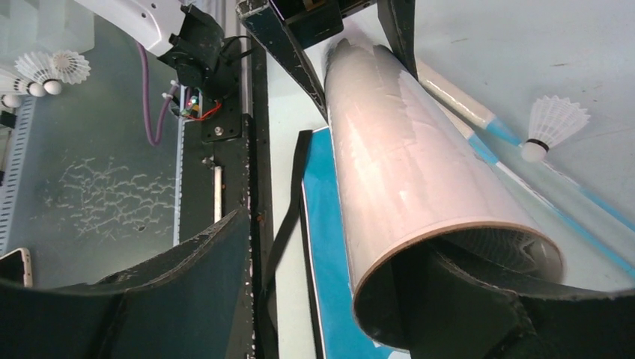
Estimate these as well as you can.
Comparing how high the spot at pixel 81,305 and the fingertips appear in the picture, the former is lower.
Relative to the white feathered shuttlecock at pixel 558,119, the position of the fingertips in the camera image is lower.
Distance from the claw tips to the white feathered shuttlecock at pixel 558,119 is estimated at 15 inches.
